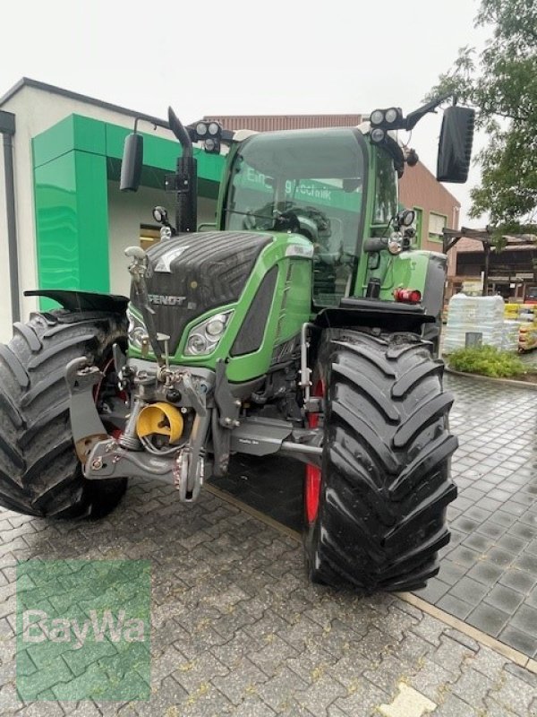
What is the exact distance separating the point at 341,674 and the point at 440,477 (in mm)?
901

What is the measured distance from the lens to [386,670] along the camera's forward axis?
2.09 metres

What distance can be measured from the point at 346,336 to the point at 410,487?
2.96ft

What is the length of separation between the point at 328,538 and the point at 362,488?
297 millimetres

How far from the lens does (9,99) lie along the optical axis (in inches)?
337

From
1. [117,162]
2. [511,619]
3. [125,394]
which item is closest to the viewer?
[511,619]

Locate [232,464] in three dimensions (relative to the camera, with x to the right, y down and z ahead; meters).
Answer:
(-0.30, 0.87, 4.16)

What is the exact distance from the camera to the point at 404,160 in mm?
3814

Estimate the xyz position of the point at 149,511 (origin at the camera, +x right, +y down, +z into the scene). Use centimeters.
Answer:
(-79, 101, 334)

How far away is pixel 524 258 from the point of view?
88.8 ft

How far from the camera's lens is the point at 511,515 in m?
3.59

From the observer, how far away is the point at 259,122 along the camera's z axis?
22.8m

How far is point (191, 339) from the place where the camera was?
2.50 metres

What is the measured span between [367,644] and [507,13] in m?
8.58

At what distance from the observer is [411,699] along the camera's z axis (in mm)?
1962

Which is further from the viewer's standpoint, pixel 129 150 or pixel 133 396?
pixel 129 150

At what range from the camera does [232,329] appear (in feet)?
8.21

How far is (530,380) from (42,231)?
835cm

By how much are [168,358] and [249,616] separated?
4.21ft

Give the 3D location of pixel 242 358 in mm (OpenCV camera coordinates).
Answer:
(-134, -2, 2572)

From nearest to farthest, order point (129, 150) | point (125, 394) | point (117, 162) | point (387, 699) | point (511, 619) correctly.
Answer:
point (387, 699) → point (511, 619) → point (125, 394) → point (129, 150) → point (117, 162)

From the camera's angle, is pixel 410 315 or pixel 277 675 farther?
pixel 410 315

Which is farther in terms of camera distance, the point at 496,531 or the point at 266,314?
the point at 496,531
